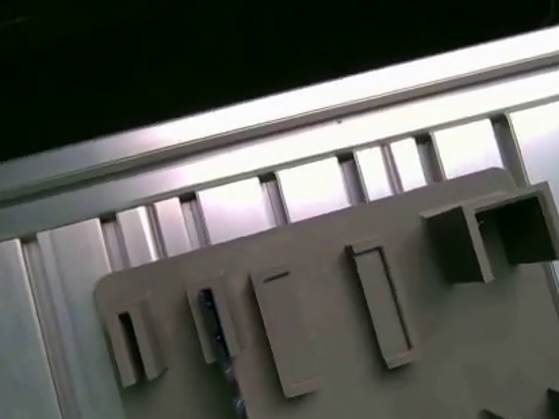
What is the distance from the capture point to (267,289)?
241 millimetres

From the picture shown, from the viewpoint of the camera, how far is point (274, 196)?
0.868 feet

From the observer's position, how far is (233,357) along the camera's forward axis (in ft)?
0.80

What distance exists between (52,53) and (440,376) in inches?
36.40

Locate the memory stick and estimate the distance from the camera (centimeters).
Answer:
[217, 333], 22.4 centimeters

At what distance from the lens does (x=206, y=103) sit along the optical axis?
959 millimetres

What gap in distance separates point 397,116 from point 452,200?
0.05 m

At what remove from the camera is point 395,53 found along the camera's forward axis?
1.00 metres

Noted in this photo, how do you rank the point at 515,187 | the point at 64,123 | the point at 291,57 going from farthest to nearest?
the point at 291,57, the point at 64,123, the point at 515,187

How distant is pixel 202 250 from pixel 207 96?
0.75m

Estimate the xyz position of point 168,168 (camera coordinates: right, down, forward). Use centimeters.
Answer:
(-5.4, -2.0, 26.0)

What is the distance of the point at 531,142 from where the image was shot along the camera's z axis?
27.8 centimetres

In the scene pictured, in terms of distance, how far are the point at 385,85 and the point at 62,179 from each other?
0.16 meters

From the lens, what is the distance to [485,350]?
0.832 feet

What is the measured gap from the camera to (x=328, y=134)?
0.893ft

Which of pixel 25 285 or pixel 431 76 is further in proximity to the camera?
pixel 431 76

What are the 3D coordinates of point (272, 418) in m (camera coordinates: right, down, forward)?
(-0.003, 0.097, 0.241)

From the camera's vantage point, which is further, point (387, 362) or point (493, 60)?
point (493, 60)
